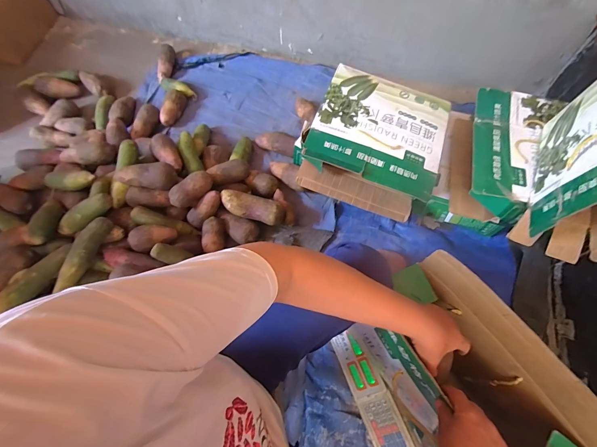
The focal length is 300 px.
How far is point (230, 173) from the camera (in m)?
0.907
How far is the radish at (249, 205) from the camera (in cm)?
89.1
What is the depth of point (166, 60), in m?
1.206
